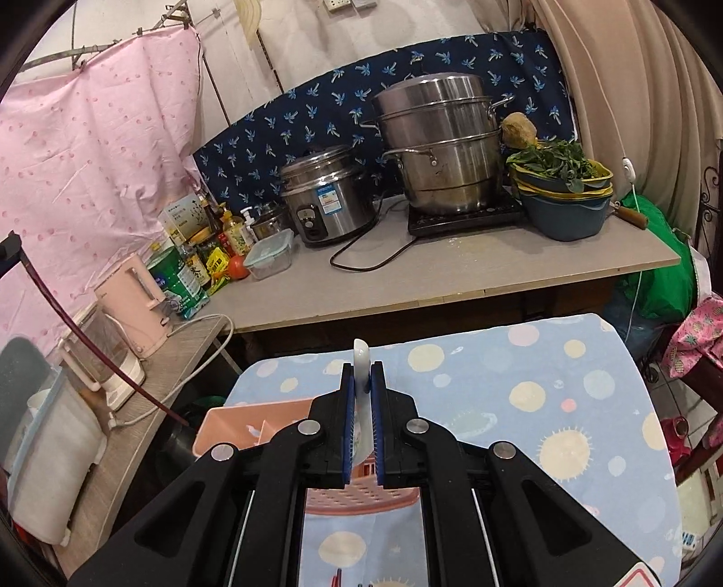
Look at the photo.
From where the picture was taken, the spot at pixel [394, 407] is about 0.083 m away.
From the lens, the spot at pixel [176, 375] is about 0.471 m away.
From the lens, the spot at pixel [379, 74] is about 0.678 m away.
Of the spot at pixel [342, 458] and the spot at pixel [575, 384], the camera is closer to the spot at pixel [342, 458].
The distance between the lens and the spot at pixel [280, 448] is 0.062 m.
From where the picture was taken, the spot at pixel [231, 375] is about 0.700 m away.
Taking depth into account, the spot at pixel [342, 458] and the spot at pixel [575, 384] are 0.349 m apart.
